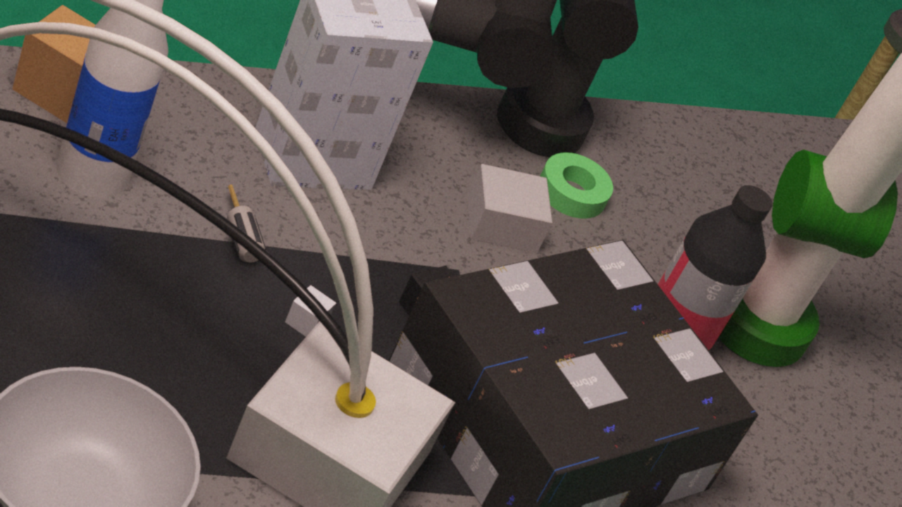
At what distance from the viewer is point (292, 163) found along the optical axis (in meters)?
1.642

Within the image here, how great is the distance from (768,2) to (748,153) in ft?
5.055

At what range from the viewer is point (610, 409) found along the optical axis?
146.1cm

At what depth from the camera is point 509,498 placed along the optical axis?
1.451 meters

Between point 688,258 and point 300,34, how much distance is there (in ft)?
1.198

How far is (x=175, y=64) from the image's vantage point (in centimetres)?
126.5

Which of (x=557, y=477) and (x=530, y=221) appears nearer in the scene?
(x=557, y=477)

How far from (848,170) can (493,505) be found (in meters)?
0.396

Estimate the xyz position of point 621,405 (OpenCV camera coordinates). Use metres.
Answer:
(0.127, 0.114, 1.467)

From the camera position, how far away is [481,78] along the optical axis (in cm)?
297.3

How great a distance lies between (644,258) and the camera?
5.748 feet

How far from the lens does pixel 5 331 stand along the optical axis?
4.756 feet

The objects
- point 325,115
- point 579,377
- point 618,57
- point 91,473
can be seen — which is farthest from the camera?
point 618,57

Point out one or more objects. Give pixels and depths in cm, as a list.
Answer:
- bottle (718,263): 158.9 cm

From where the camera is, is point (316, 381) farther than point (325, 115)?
No

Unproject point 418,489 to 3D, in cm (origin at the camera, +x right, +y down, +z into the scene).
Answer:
(-2.5, 17.7, 147.3)

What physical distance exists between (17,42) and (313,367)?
1.392 m

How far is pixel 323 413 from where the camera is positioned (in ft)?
4.617
